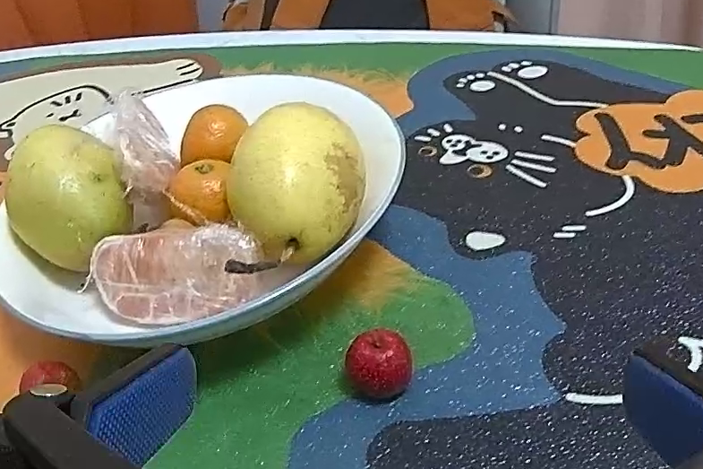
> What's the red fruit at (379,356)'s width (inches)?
0.9 inches.
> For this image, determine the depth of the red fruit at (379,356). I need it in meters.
0.229 meters.
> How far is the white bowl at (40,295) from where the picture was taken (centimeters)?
26.3 centimeters.
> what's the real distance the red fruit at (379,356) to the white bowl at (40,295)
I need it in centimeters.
15.7 centimeters.
